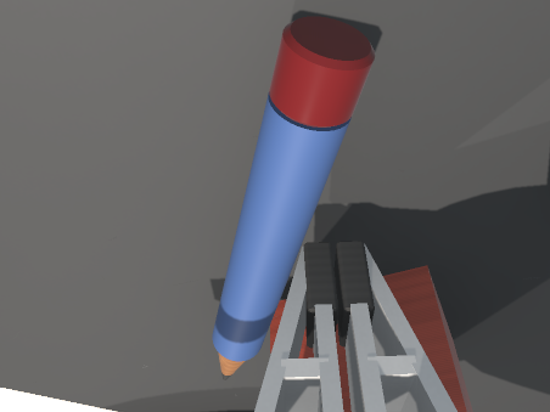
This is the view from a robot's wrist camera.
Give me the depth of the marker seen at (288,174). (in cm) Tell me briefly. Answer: The z-distance from the camera to the marker seen at (288,174) is 8.8 centimeters.
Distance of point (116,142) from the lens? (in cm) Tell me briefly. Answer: The camera is separated from point (116,142) by 10.2 centimeters.
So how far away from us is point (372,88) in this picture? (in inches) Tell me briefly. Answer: Seen from the camera, point (372,88) lies at a depth of 3.7 inches.
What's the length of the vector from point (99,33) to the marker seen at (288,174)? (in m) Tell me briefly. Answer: Going straight from point (99,33) to the marker seen at (288,174) covers 0.040 meters.
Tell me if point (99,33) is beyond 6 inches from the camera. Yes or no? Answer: no
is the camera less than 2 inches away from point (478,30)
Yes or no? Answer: no
